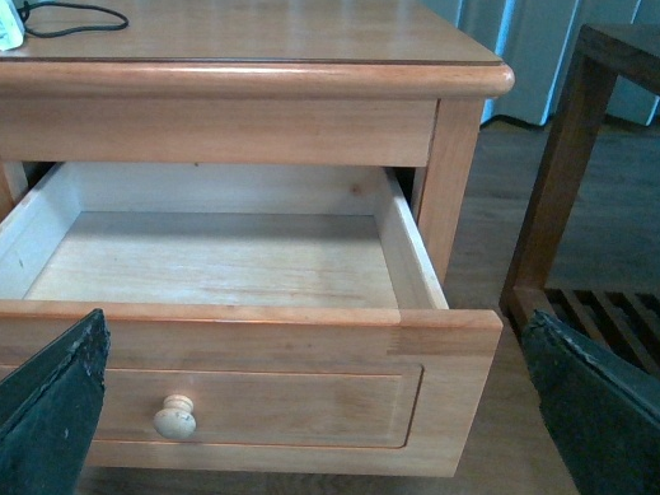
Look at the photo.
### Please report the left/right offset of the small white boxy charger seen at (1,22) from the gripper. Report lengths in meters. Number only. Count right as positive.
-0.219

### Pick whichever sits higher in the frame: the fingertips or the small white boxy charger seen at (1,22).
the small white boxy charger seen at (1,22)

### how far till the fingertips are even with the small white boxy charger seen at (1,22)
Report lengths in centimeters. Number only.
34.5

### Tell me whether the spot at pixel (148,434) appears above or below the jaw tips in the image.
below

